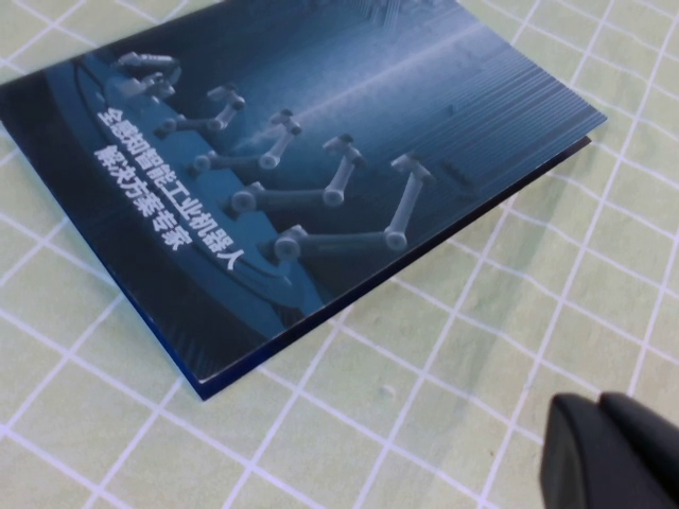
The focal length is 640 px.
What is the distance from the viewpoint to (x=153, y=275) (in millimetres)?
312

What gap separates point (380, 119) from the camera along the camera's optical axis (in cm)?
38.5

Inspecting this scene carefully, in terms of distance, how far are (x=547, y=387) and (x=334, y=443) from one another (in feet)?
0.369

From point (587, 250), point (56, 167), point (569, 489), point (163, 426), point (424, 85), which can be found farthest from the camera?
point (424, 85)

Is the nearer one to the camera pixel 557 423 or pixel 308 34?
pixel 557 423

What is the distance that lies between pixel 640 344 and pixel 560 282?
51 mm

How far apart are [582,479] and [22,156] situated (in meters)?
0.329

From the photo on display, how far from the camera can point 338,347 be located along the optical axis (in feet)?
1.033

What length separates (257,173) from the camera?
13.83 inches

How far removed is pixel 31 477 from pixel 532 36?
40.5cm

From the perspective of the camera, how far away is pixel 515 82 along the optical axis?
1.381 feet

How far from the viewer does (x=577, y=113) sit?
1.368 feet

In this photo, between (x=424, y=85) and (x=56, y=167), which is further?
(x=424, y=85)

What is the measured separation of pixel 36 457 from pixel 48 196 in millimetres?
131

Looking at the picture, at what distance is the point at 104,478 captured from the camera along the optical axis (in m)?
0.271

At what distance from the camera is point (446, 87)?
1.335 feet

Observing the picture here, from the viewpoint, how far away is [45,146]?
338 mm

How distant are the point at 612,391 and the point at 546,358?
36 mm

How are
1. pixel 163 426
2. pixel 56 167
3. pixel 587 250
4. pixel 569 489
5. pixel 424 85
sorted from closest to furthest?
pixel 569 489
pixel 163 426
pixel 56 167
pixel 587 250
pixel 424 85

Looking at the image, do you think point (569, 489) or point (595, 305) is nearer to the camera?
point (569, 489)

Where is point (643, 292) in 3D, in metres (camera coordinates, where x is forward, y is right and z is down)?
(0.361, 0.170, 0.013)

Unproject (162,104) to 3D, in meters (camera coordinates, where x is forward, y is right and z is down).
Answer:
(0.364, -0.098, -0.092)

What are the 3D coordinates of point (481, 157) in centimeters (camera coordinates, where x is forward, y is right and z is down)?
(38.4, 8.5, -6.6)
